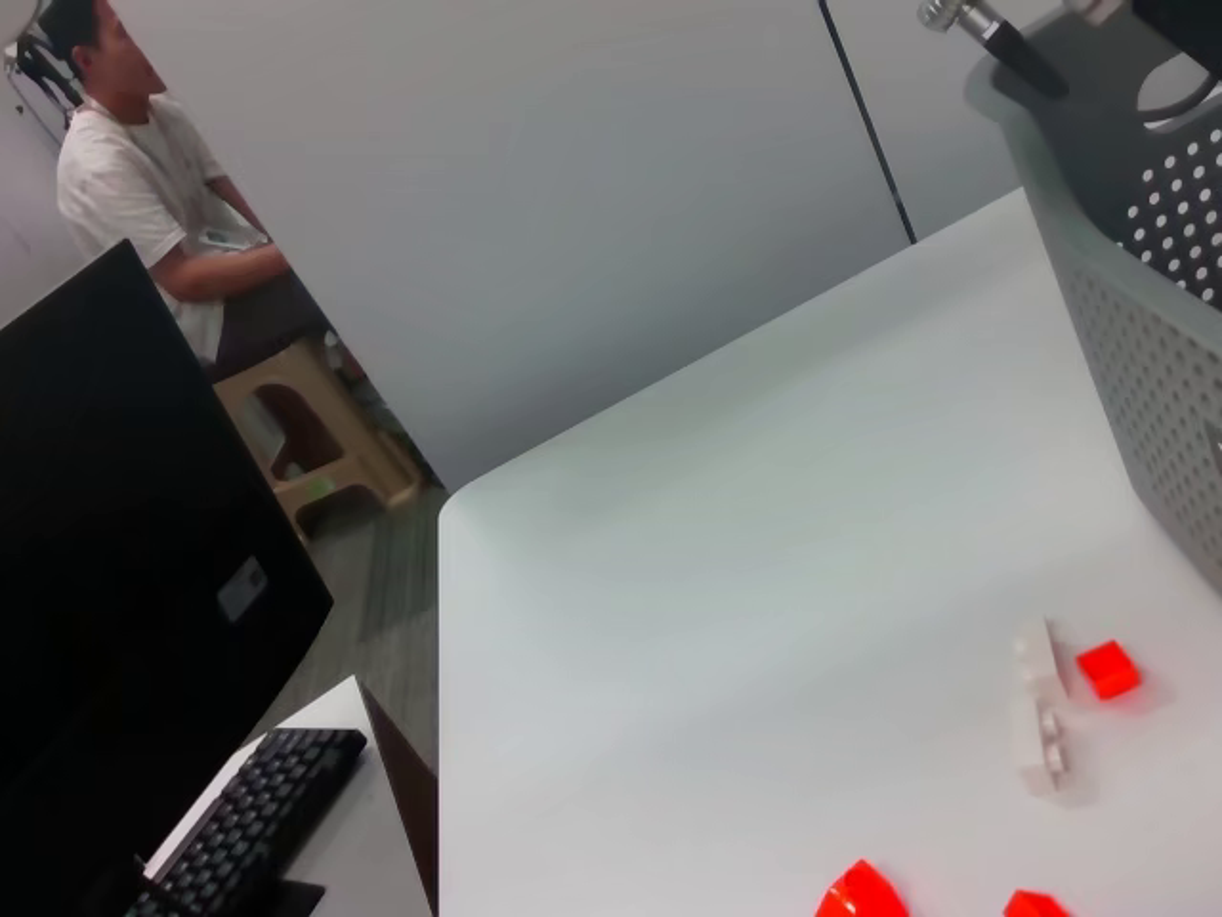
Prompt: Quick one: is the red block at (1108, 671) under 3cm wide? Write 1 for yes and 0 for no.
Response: 1

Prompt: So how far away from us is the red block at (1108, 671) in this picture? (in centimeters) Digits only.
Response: 41.1

